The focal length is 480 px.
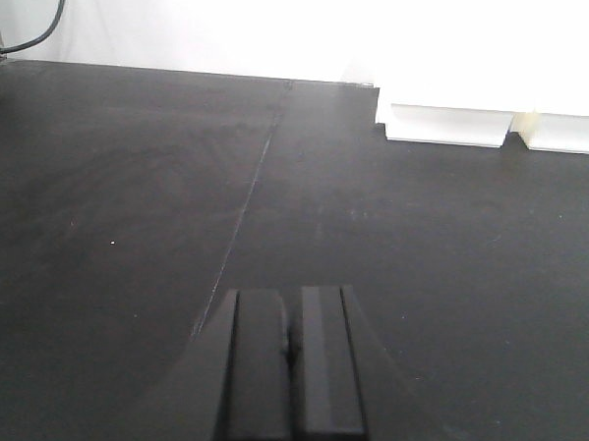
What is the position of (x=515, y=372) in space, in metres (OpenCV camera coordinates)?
(0.133, 0.092, 0.298)

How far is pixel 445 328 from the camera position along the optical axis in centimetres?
32.6

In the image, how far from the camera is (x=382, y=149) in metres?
0.547

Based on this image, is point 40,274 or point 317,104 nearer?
point 40,274

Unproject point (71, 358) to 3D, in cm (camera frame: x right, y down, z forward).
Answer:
(-13.4, 8.3, 29.1)

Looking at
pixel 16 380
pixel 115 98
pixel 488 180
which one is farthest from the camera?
pixel 115 98

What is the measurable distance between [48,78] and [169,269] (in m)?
0.492

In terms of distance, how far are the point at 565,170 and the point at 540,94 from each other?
8.5 cm

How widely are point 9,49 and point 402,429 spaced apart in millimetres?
784

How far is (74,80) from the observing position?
693 millimetres

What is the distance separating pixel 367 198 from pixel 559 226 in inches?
6.64

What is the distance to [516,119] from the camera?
22.65 inches

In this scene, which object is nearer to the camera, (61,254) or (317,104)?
(61,254)

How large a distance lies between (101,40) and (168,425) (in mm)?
807

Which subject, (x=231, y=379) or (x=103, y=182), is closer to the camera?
(x=231, y=379)

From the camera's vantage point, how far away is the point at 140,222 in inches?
16.14

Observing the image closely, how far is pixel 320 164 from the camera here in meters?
0.512

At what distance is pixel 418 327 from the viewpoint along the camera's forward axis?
32.4 cm

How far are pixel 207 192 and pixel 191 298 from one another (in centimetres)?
14.2

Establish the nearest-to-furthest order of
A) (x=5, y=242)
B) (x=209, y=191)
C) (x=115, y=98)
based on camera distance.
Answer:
(x=5, y=242) → (x=209, y=191) → (x=115, y=98)

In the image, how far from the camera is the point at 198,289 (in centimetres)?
34.6

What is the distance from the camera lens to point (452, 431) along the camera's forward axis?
261mm

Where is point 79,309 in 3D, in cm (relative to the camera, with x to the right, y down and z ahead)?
(-14.4, 6.0, 32.4)
